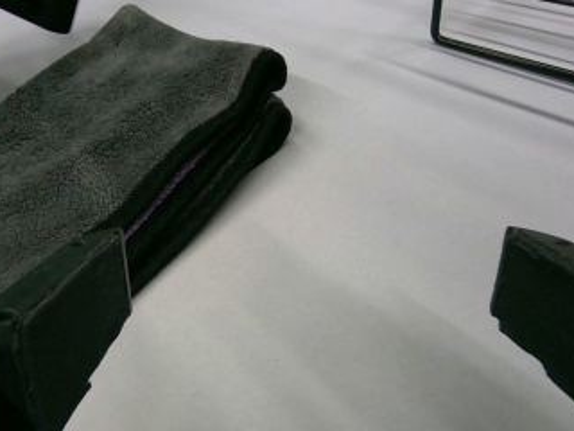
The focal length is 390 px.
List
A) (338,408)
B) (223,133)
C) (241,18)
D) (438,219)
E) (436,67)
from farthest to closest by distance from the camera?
(241,18) > (436,67) > (223,133) > (438,219) > (338,408)

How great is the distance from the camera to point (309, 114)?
0.198 meters

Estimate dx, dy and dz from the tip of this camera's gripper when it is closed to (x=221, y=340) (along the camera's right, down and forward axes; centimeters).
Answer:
(-2.8, 3.8, 2.5)

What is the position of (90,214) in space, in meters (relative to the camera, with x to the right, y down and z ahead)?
(-0.079, 0.000, 0.154)

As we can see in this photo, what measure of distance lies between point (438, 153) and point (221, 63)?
10.9 cm

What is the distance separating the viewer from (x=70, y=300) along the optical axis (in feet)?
0.216

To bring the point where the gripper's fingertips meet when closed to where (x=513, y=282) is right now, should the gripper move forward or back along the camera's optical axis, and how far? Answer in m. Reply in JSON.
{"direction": "back", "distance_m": 0.029}

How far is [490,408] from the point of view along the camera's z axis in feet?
0.368

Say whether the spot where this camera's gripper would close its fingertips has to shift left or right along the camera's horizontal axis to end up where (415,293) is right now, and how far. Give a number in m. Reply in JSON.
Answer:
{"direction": "right", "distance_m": 0.039}

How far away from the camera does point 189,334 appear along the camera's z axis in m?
0.140

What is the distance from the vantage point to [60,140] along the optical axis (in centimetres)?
18.9

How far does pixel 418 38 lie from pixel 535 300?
0.182m

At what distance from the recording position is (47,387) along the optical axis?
0.060 m

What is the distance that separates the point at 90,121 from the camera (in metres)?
0.192

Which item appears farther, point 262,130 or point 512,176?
point 262,130

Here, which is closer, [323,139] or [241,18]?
[323,139]

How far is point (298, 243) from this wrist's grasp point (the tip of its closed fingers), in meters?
0.043

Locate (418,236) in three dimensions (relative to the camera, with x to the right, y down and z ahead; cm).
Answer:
(4.9, 0.8, 14.8)

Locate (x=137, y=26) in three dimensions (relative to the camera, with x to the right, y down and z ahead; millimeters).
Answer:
(-91, -115, 232)

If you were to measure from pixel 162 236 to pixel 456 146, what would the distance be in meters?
0.131

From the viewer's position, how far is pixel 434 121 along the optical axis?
18.0cm

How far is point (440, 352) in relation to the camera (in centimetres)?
12.3

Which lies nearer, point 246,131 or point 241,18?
point 246,131

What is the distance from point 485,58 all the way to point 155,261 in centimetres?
18.7

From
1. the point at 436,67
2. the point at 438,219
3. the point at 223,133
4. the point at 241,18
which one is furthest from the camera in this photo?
the point at 241,18

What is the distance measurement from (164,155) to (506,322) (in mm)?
133

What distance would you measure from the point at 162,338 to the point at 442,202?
0.119m
